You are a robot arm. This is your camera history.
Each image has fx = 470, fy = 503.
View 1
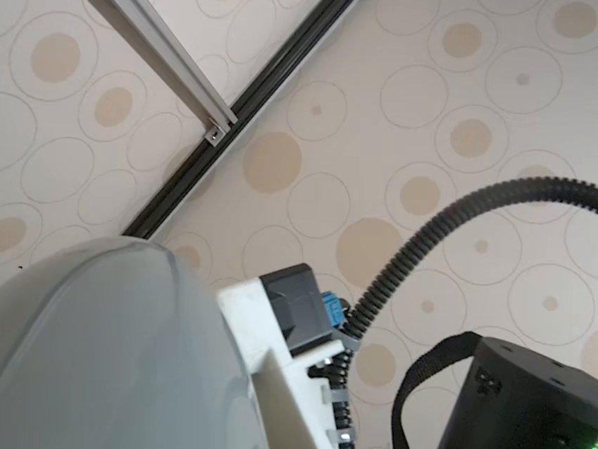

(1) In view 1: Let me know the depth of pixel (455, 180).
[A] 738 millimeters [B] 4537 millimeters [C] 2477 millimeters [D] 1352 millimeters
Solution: A
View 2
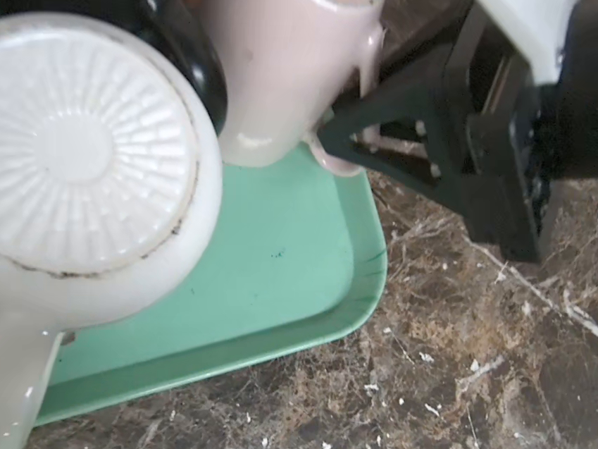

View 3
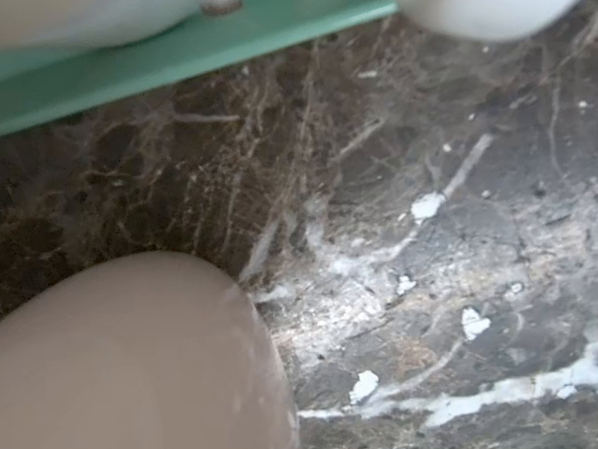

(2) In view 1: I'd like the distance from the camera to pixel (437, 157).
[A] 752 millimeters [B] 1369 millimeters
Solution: A
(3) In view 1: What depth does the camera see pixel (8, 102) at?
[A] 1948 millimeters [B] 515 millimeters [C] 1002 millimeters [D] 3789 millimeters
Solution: B
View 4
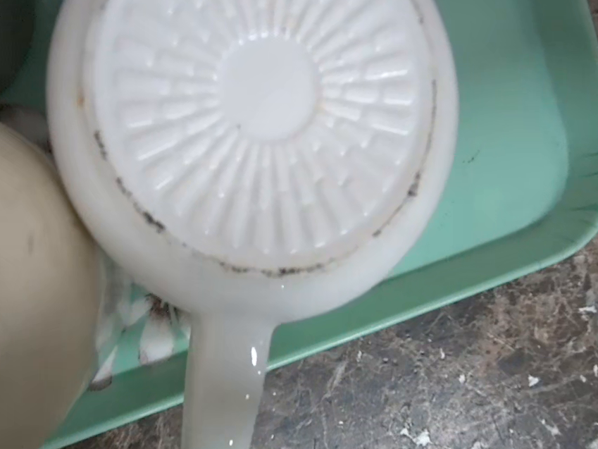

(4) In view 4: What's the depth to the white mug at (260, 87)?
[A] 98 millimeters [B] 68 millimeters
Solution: A
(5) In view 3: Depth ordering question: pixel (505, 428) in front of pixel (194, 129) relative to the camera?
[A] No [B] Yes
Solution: A
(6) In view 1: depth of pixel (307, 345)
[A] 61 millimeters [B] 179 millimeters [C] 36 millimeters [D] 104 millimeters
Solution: B
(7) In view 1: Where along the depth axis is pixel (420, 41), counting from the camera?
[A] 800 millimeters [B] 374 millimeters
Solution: A
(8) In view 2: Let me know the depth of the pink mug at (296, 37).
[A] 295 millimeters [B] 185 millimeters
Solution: B
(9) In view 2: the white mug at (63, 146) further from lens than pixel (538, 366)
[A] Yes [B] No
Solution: B
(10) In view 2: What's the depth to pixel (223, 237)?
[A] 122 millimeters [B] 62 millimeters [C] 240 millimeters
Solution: C
